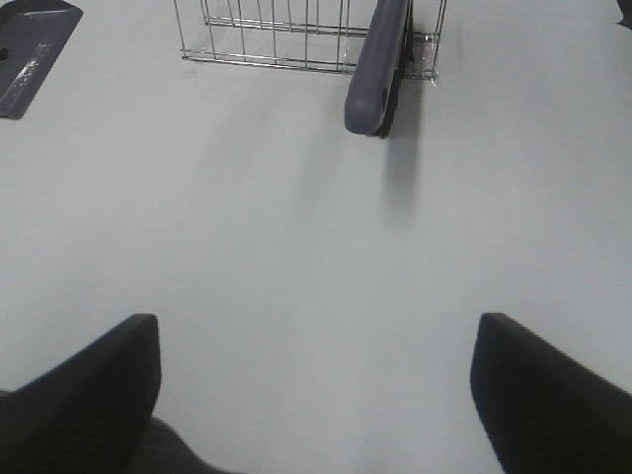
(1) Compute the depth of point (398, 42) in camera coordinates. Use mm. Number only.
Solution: 379
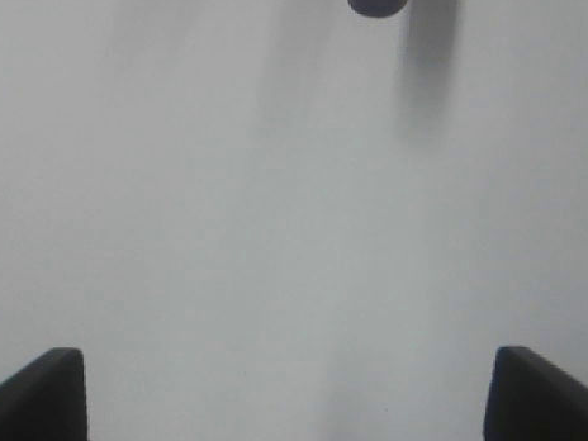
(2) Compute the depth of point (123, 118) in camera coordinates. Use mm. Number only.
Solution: 350
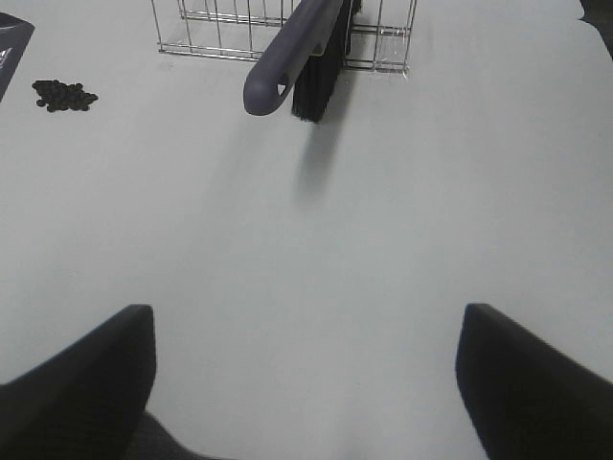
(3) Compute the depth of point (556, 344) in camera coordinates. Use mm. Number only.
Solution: 350
